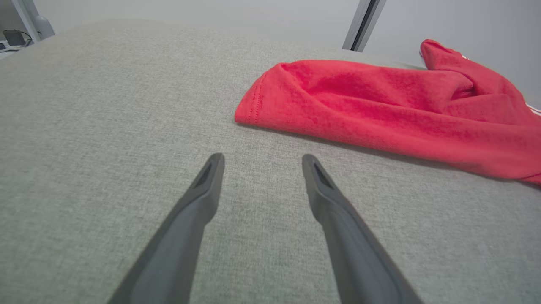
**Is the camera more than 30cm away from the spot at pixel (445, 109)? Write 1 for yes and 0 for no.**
0

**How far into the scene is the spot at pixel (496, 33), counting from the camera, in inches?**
23in.

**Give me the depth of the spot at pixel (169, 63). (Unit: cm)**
23cm.

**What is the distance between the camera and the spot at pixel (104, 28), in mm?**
308mm.

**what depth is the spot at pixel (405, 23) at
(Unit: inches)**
24in.

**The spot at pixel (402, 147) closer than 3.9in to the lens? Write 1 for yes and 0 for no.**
0

